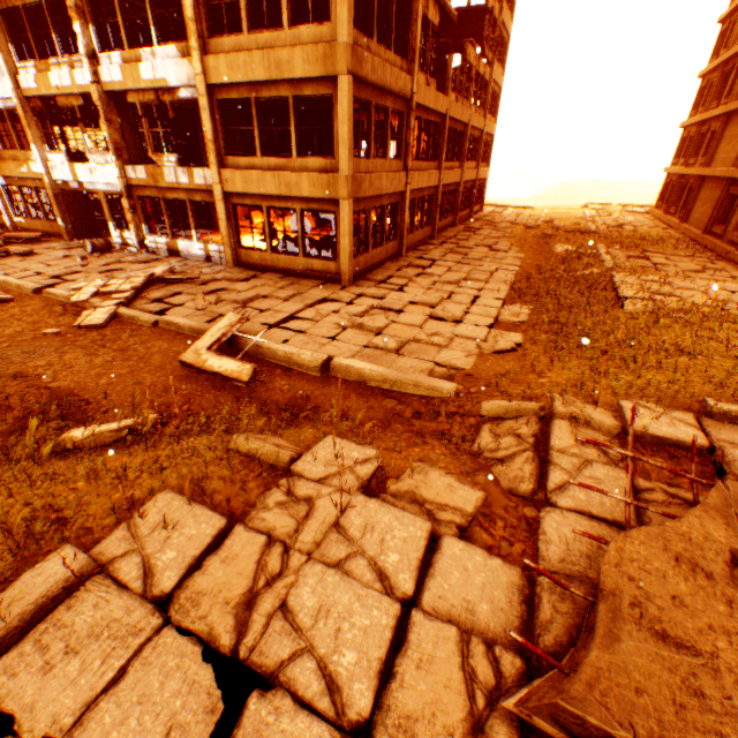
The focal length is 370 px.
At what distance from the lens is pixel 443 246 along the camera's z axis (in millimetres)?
18844

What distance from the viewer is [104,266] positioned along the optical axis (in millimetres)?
13742

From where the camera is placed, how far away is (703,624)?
7.48ft

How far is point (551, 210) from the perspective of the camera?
33.1 metres

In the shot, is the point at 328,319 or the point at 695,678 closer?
the point at 695,678

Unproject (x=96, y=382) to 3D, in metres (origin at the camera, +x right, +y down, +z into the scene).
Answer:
(-5.08, 0.25, 6.87)

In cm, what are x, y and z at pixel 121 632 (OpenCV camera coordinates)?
(-173, 185, 259)

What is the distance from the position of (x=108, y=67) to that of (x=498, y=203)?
157 ft

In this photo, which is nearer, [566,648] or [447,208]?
[566,648]

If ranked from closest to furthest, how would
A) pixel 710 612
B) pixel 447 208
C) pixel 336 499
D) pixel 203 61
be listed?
pixel 710 612
pixel 336 499
pixel 203 61
pixel 447 208

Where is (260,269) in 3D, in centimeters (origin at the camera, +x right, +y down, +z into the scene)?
(-411, -377, 1393)

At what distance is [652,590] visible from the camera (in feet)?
7.97

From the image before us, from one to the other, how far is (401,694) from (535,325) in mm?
9299

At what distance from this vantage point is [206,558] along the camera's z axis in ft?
10.1

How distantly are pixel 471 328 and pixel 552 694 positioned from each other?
814 cm

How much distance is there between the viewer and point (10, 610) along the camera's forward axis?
2.58 metres

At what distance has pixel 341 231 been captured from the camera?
1173 cm

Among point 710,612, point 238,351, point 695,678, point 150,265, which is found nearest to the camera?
point 695,678

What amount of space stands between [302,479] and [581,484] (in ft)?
8.87

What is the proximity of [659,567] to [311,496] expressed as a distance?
2804 millimetres

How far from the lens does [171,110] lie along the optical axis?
1257cm

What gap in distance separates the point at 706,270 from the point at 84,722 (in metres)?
20.2

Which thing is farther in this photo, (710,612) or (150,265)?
(150,265)
